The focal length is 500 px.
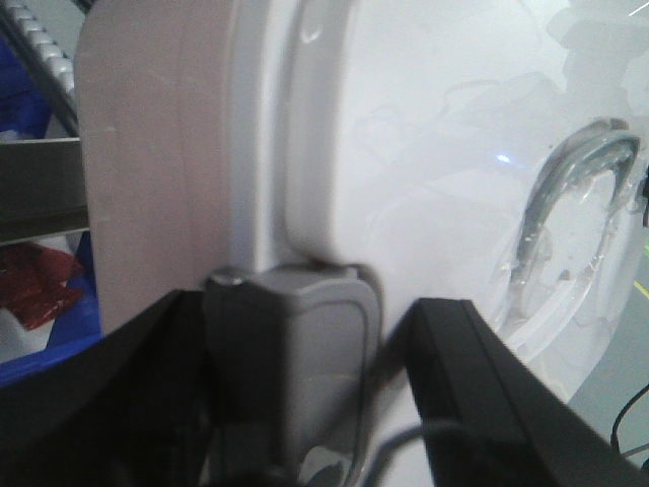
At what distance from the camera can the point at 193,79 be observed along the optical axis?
0.093 m

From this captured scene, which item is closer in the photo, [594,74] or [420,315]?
[420,315]

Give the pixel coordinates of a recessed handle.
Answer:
(578, 222)

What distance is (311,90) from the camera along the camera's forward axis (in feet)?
0.284

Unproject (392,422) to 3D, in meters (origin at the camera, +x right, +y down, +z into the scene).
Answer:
(0.020, 0.051, 0.126)

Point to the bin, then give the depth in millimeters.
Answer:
[142,172], 107 millimeters

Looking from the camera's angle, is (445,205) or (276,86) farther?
(445,205)

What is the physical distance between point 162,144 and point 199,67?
0.019 meters

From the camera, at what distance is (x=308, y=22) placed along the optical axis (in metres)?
0.084

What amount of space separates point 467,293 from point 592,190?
8.0 cm

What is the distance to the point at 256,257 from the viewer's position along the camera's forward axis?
9.5 centimetres

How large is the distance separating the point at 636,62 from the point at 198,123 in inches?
6.35

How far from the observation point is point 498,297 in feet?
0.545

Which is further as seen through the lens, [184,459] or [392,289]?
[392,289]

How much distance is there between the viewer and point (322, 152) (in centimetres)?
8.8

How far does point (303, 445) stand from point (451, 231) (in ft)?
0.203

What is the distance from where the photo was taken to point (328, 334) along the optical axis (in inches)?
3.68

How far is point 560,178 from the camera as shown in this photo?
0.161m

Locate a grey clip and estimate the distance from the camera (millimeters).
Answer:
(288, 356), 86 millimeters

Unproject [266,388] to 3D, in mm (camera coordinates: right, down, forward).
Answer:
(-8, 30, 91)
